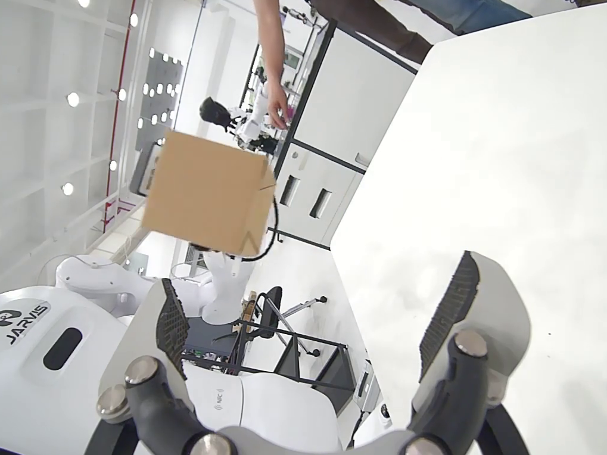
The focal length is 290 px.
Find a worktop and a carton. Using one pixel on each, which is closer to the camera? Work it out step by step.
Worktop: pixel (551, 169), depth ≈ 31.5 cm
Carton: pixel (209, 195), depth ≈ 22.0 cm
Compare the depths: 22.0 < 31.5
Answer: carton
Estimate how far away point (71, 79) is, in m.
4.24
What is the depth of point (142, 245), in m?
5.53
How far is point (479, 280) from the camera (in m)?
0.09
